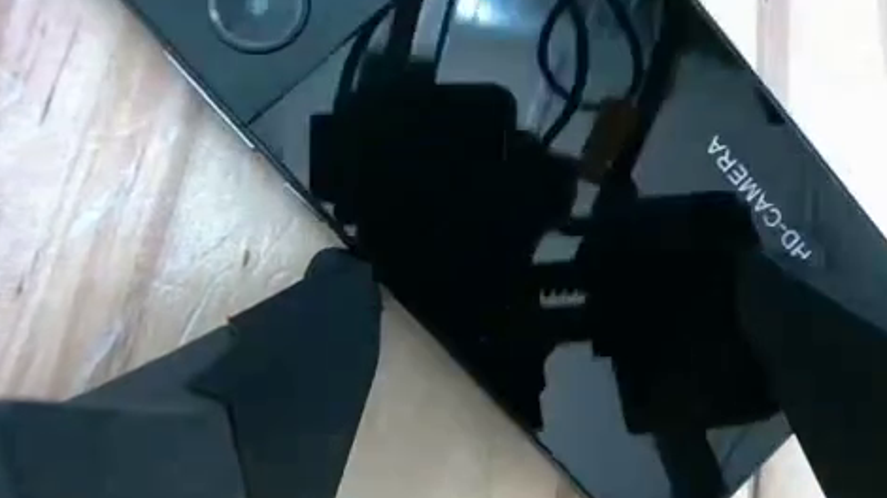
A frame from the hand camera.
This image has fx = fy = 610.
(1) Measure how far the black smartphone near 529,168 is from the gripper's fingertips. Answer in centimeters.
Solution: 2.1 centimeters
